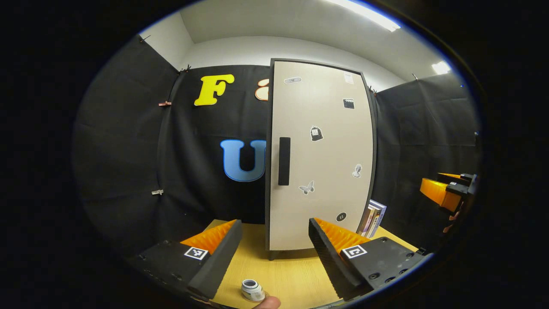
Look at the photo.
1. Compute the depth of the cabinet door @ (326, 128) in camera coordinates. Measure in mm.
Roughly 399 mm.
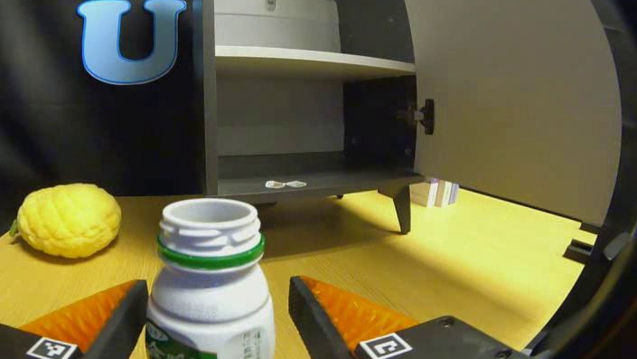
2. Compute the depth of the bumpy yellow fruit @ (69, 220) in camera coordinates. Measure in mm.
Roughly 283 mm.
